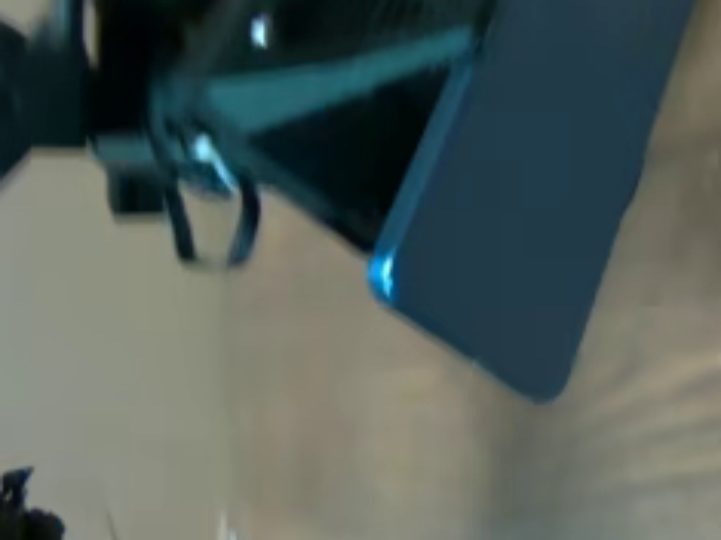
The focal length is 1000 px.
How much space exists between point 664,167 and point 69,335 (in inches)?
28.18

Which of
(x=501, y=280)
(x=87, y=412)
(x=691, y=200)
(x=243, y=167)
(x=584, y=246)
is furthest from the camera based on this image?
(x=87, y=412)

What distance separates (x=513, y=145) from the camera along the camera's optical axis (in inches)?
9.69

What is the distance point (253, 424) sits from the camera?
3.181 feet

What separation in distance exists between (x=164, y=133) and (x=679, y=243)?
0.216 metres

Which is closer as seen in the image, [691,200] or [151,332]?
[691,200]

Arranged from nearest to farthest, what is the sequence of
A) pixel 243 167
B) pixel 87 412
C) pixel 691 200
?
pixel 243 167
pixel 691 200
pixel 87 412

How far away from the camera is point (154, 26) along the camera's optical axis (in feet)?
1.178

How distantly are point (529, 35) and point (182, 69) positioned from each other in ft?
0.307

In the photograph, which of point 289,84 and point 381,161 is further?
point 381,161

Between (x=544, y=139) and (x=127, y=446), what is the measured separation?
832 millimetres

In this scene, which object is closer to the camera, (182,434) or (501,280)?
(501,280)

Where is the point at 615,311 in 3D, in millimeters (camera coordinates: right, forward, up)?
(119, 458, -19)

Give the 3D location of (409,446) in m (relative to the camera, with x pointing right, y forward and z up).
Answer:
(0.034, 0.661, -0.113)

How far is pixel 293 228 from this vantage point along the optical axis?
0.867m

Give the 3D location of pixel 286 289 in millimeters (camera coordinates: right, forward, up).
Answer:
(-59, 882, -15)

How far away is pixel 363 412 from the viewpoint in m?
0.725

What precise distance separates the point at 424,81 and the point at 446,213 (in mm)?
95

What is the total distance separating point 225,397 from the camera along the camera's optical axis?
104.7 cm

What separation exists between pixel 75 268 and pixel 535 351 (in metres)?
0.816

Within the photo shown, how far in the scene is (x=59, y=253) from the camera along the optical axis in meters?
1.008

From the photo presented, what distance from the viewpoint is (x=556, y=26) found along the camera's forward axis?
0.253 meters

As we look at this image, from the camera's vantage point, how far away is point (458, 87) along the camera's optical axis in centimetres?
23.5
